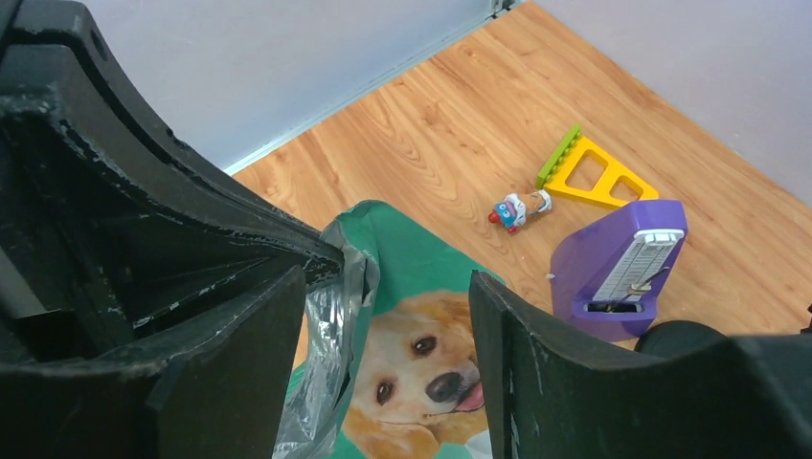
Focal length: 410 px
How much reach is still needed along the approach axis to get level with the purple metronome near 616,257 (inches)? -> About 4.5 in, forward only.
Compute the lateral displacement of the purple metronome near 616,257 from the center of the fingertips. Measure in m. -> I'd say 0.182 m to the right.
